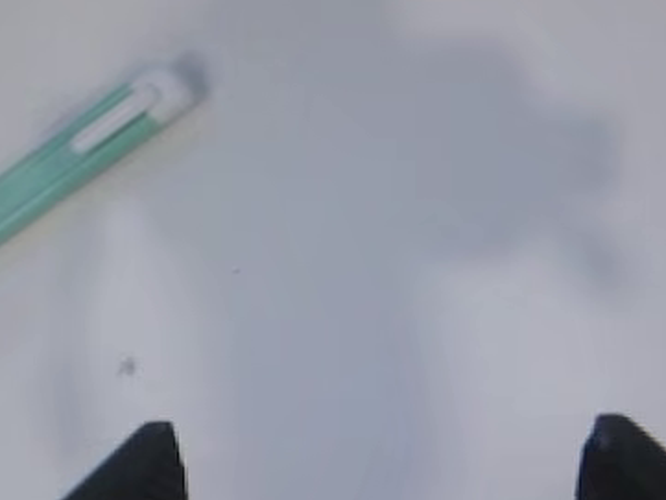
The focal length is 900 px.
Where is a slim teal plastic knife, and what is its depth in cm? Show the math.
Location: (128, 115)
Edge pixels: (12, 167), (44, 212)
Size in the image = sqrt((44 - 12)^2 + (212 - 167)^2) = 55 px
Physical size ≈ 1.6 cm
Distance from the camera = focal length * physical size / size in the image = 900 * 1.6 / 55 = 26.2 cm
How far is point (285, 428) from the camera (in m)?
0.276
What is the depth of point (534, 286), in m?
0.262
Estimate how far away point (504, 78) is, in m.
0.259
